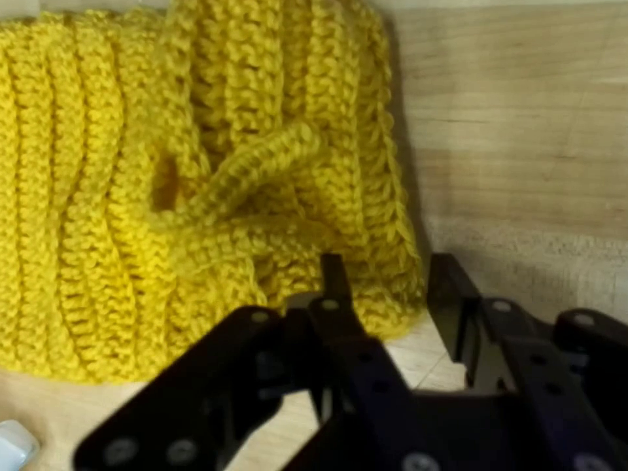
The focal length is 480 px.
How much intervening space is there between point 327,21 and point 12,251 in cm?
18.9

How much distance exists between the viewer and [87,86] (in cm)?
21.3

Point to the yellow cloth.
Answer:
[27, 195]

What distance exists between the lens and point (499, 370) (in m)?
0.104

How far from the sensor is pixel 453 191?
0.185 meters

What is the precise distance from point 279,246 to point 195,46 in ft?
0.234

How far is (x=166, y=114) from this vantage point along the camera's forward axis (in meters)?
0.153

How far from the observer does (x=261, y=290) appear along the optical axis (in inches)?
6.82

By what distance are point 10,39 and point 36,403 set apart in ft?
0.615

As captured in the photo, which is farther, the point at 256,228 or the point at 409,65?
the point at 409,65

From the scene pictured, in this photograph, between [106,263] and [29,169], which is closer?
[106,263]

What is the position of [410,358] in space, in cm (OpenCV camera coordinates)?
(3.8, 4.9, 19.2)

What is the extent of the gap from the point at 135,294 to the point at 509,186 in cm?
16.3

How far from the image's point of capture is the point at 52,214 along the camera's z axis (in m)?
0.217

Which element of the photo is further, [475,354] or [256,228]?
[256,228]

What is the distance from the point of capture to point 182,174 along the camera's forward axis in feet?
0.525

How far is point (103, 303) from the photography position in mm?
210

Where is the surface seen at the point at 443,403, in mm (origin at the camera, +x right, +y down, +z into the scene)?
(25, 33, 94)
